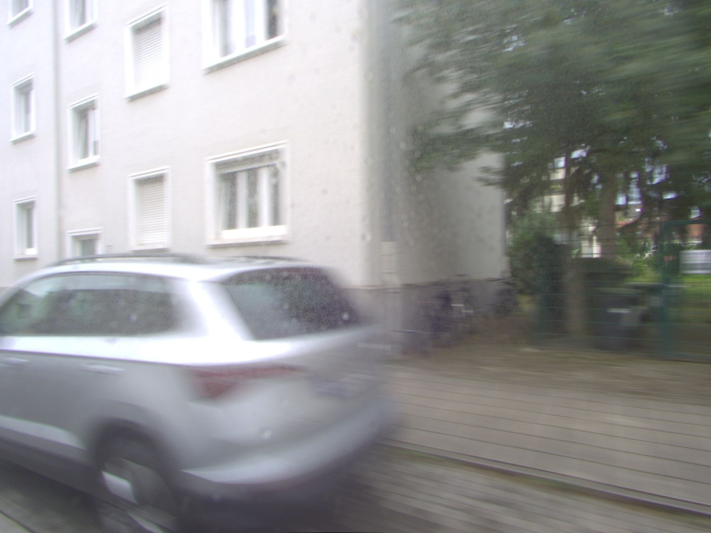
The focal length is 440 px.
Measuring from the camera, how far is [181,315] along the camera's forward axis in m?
2.12

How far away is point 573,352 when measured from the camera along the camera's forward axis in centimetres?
686

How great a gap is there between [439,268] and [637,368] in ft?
13.0

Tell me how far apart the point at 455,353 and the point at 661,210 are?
16.4m

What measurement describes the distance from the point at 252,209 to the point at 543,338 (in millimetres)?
5588

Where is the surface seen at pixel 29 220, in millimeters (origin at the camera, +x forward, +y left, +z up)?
(11821, 9196, 1240)

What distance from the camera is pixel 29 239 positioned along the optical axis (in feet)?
38.6

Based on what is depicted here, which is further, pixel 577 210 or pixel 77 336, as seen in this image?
pixel 577 210

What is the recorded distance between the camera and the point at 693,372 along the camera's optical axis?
5776 mm

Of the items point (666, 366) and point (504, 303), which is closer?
point (666, 366)

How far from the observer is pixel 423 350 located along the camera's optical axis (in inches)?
263

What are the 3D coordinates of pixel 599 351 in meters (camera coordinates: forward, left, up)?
(6.81, -3.67, -1.24)

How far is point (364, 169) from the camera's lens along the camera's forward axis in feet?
20.9

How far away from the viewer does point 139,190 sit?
9.17 meters

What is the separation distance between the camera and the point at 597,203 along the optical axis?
15.8m

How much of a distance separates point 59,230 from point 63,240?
0.25 meters

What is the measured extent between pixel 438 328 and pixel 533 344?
173 cm

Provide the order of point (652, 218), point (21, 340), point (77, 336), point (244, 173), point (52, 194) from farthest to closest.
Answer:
point (652, 218)
point (52, 194)
point (244, 173)
point (21, 340)
point (77, 336)

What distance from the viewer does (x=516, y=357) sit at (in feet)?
22.2

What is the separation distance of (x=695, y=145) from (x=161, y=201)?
8595 mm

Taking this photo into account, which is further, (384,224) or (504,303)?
(504,303)

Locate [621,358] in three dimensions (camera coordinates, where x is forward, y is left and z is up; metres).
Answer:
(6.64, -3.91, -1.30)

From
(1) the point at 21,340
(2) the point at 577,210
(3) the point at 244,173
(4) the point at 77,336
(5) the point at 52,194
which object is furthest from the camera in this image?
(5) the point at 52,194
